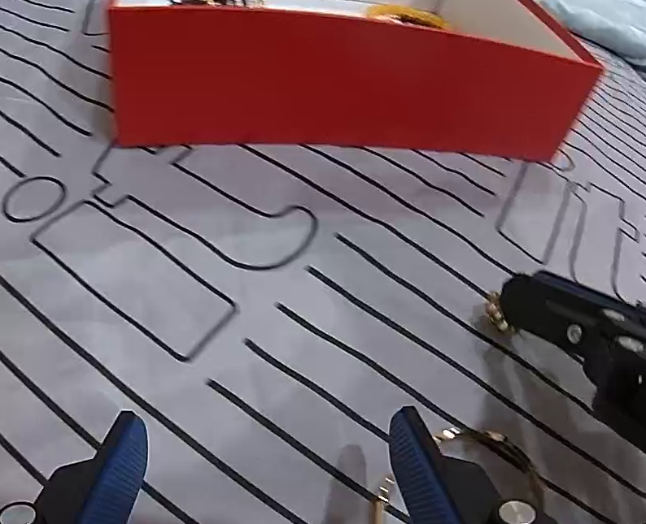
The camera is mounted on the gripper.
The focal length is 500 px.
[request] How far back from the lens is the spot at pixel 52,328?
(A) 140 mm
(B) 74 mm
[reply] (A) 140 mm
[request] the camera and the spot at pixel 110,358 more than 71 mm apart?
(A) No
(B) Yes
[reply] (B) Yes
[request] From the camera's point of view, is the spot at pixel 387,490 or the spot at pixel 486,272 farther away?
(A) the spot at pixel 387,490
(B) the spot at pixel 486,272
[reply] (B) the spot at pixel 486,272
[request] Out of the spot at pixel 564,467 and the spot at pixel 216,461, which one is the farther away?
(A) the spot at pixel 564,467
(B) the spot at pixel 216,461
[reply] (A) the spot at pixel 564,467
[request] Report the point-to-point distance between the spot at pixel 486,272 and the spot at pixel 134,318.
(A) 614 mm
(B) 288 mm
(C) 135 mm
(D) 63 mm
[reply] (C) 135 mm
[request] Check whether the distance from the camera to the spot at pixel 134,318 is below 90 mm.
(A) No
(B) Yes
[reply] (A) No
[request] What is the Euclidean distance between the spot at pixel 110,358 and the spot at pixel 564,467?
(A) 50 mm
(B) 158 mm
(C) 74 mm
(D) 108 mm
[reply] (B) 158 mm
